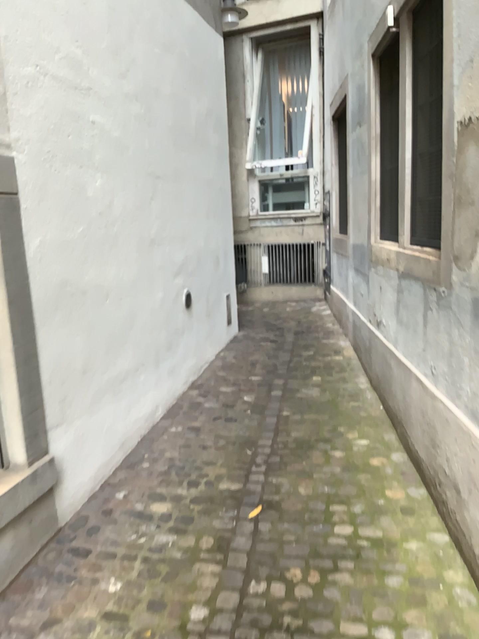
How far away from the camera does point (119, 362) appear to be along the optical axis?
3164 millimetres

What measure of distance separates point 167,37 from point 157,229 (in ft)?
4.71

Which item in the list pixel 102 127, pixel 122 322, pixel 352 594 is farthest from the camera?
pixel 122 322

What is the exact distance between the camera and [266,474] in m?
2.92

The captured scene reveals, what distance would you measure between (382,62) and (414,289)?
1738 mm

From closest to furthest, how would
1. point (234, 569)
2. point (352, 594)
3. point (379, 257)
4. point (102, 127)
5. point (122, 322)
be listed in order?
1. point (352, 594)
2. point (234, 569)
3. point (102, 127)
4. point (122, 322)
5. point (379, 257)

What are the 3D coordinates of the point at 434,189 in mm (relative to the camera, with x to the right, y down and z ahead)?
(967, -606, 2662)

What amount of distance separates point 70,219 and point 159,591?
1719 millimetres

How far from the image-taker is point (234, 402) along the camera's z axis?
391 cm

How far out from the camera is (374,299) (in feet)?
12.7

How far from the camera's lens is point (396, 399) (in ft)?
10.6

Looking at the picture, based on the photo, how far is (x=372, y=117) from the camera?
3.78 m

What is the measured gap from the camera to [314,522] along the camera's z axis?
8.18 feet

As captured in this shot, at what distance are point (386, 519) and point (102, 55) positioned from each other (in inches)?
110

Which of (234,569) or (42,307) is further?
(42,307)

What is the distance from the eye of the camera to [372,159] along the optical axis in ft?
12.8

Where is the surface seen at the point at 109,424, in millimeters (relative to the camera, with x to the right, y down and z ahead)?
(-727, 632, 3043)

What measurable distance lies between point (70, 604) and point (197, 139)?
361cm

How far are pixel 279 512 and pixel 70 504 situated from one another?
3.34ft

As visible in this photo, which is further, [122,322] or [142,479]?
[122,322]

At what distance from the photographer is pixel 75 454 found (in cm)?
269

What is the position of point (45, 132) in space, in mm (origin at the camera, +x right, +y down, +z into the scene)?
(-879, -817, 2445)

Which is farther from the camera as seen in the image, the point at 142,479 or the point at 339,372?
the point at 339,372
